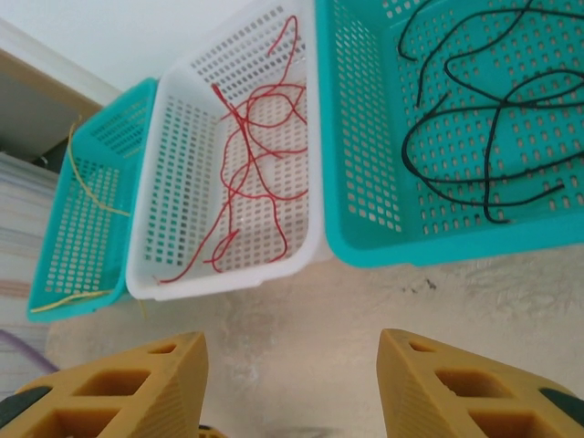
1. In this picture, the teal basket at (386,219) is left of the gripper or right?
right
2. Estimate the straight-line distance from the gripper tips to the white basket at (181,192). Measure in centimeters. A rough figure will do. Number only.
43
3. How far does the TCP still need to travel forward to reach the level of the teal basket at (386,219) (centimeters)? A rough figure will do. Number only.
22
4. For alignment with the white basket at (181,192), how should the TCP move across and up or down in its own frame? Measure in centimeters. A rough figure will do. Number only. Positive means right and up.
(-15, -12)
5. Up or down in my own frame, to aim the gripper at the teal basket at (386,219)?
down
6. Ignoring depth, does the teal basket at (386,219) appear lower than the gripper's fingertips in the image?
no
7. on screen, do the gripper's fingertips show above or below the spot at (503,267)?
below
